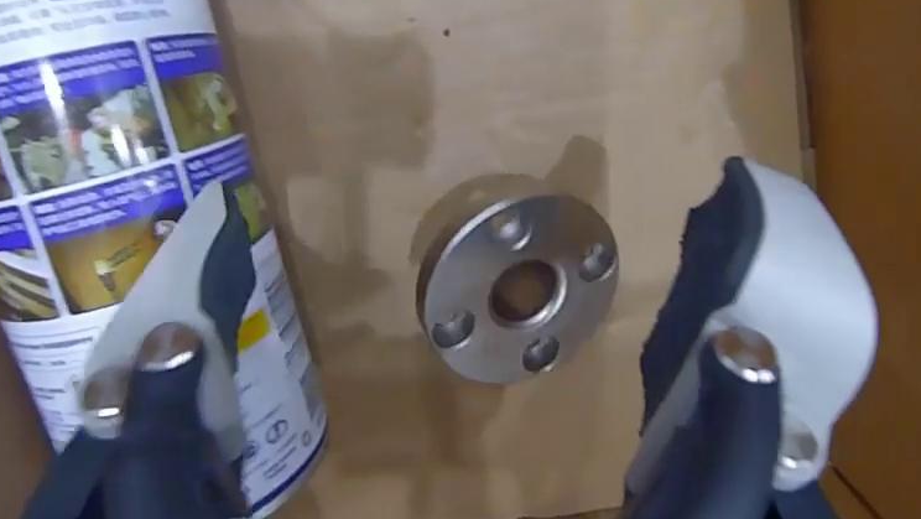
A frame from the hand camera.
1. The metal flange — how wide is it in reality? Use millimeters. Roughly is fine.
56 mm
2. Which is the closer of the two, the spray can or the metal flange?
the spray can
